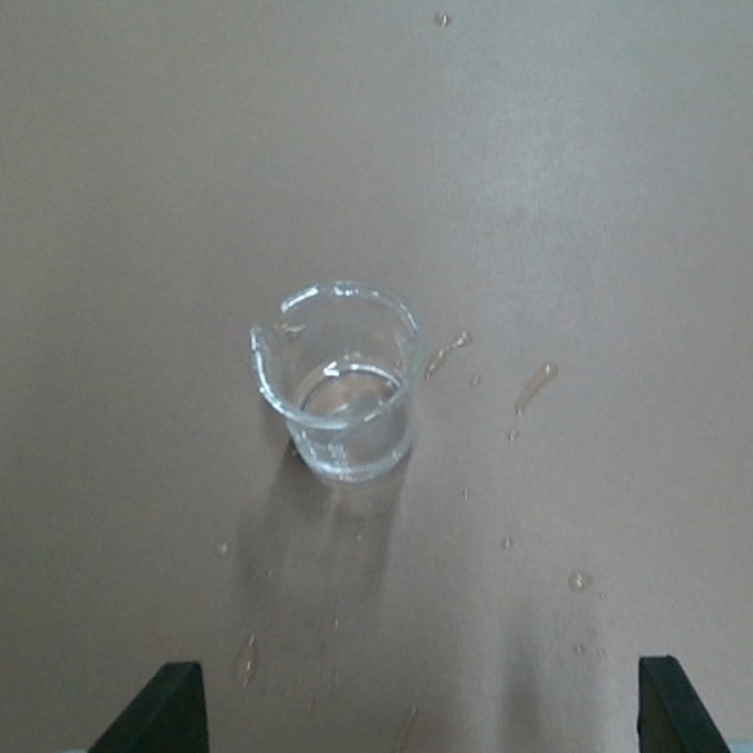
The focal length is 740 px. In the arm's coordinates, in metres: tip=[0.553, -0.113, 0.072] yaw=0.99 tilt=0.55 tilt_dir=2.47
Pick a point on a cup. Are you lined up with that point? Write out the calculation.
Cup: at (340, 355)
Going straight down, the gripper lands at: (426, 692)
Gap right in the picture ≈ -0.034 m
Gap up in the picture ≈ 0.123 m
Picture right, in the arm's axes = (cos(yaw), sin(yaw)) = (cos(0.99), sin(0.99)) = (0.549, 0.836)
Picture up, in the arm's axes = (-sin(yaw), cos(yaw)) = (-0.836, 0.549)
Move = gap right × picture right + gap up × picture up = -0.034 × (0.549, 0.836) + 0.123 × (-0.836, 0.549) = (-0.121, 0.039) m
Target = tip + move = (0.553, -0.113) + (-0.121, 0.039) = (0.432, -0.074) m
Length of the move = √((-0.121)² + 0.039²) = 0.127 m
Lined up (within 0.02 m)? 0.127 ≥ 0.02, so no
